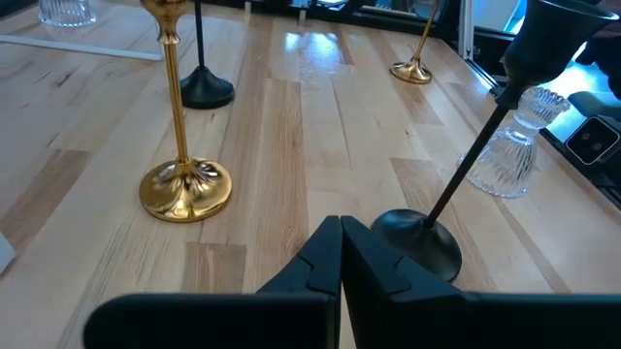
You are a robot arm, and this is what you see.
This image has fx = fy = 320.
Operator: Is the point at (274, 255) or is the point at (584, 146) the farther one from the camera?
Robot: The point at (584, 146).
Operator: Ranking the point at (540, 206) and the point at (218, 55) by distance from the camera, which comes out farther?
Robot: The point at (218, 55).
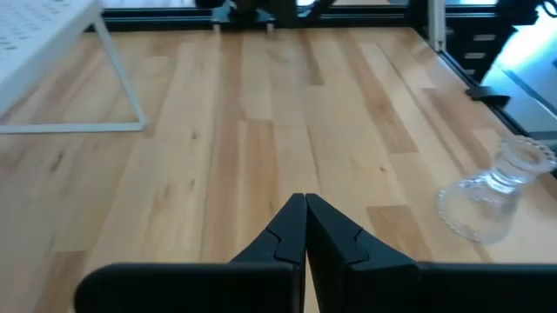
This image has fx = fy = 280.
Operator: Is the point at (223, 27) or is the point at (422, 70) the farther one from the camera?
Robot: The point at (223, 27).
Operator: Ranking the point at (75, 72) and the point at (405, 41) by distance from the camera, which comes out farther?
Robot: The point at (405, 41).
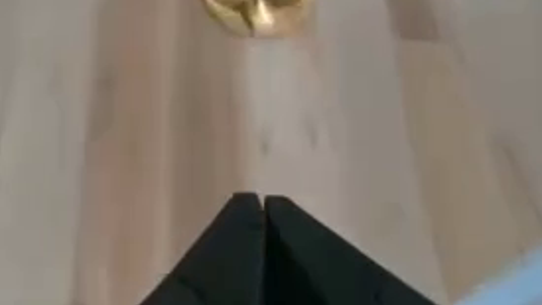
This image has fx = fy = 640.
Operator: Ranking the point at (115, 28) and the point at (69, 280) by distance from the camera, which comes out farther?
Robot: The point at (115, 28).
